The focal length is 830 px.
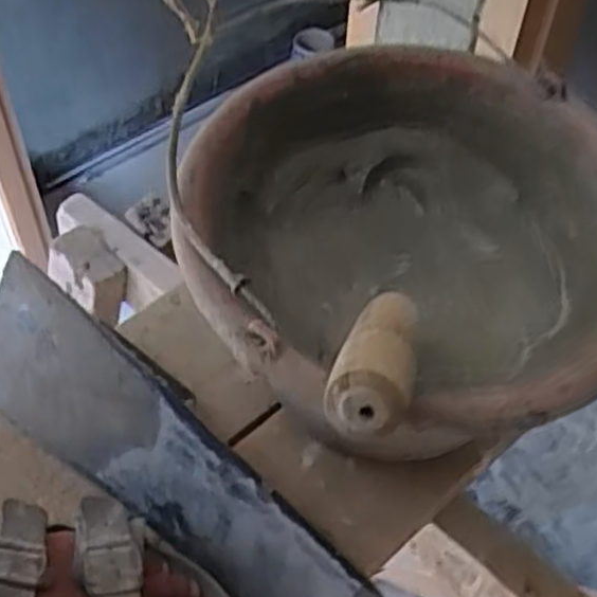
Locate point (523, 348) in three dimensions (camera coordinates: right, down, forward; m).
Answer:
(0.124, 0.028, 0.461)

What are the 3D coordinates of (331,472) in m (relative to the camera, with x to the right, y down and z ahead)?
(0.021, 0.109, 0.516)

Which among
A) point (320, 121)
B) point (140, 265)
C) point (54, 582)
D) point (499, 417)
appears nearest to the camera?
point (499, 417)

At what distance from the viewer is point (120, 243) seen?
716 mm

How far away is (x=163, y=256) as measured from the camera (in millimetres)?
717

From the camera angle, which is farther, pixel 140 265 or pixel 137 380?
pixel 140 265

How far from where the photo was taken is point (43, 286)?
0.486m

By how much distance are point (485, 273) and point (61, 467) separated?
0.285m

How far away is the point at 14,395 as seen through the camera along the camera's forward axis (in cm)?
50.9

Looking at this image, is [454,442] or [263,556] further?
[454,442]

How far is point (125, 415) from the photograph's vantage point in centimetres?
48.5

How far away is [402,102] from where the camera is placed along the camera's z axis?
20.65 inches

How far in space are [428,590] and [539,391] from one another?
0.572 metres

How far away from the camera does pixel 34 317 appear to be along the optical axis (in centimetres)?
49.7

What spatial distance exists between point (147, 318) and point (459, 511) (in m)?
0.251

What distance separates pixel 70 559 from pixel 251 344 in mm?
166

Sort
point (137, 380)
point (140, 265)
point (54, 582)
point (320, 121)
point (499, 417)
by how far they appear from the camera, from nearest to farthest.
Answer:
point (499, 417) < point (54, 582) < point (137, 380) < point (320, 121) < point (140, 265)

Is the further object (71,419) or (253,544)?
(71,419)

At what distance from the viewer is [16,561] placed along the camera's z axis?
1.361 feet

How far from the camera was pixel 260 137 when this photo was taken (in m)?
0.498

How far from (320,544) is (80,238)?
393mm

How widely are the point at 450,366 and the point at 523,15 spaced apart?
0.469m

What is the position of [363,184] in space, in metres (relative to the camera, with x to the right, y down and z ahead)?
(0.041, -0.071, 0.532)
